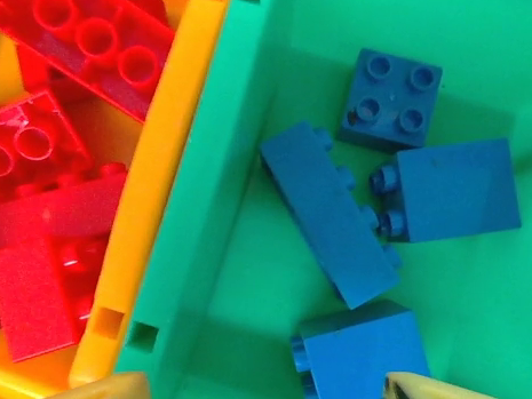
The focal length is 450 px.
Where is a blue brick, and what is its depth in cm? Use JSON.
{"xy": [336, 228], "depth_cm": 15.0}
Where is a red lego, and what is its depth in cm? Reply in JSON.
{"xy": [102, 41], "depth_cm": 15.0}
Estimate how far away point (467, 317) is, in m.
0.172
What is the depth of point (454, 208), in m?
0.152
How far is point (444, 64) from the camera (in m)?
0.158
